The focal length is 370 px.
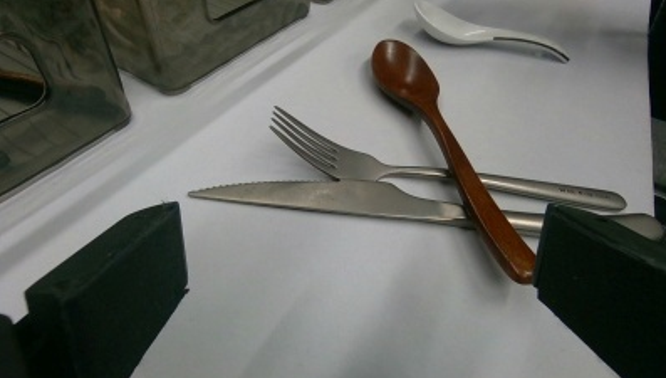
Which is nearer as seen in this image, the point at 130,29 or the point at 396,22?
the point at 130,29

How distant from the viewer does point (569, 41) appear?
1.050 ft

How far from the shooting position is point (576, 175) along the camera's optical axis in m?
0.209

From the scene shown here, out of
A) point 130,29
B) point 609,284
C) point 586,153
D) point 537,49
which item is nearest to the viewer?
point 609,284

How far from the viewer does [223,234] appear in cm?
15.8

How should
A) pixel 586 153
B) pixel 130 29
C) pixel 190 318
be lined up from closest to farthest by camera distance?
pixel 190 318
pixel 130 29
pixel 586 153

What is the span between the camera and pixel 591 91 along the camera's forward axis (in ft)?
0.889

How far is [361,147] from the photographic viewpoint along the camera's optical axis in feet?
0.667

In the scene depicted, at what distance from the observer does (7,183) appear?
6.08 inches

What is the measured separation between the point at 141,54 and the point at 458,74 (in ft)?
0.679

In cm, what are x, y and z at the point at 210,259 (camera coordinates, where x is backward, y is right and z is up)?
(-15.0, -5.1, -2.9)

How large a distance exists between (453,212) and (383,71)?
0.105m

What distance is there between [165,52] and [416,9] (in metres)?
0.191

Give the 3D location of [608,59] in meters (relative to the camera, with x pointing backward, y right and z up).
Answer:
(-0.307, 0.230, 0.108)

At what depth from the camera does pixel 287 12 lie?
0.268 metres

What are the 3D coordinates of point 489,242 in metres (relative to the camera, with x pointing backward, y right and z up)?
(-0.154, 0.066, -0.023)

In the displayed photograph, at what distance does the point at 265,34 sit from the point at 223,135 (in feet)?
0.332

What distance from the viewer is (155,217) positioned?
0.076 metres

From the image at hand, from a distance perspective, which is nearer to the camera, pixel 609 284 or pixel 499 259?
pixel 609 284

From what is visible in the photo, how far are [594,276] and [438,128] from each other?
5.47 inches

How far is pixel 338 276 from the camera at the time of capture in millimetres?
152

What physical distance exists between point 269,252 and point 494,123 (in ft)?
0.541

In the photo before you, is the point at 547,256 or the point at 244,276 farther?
the point at 244,276
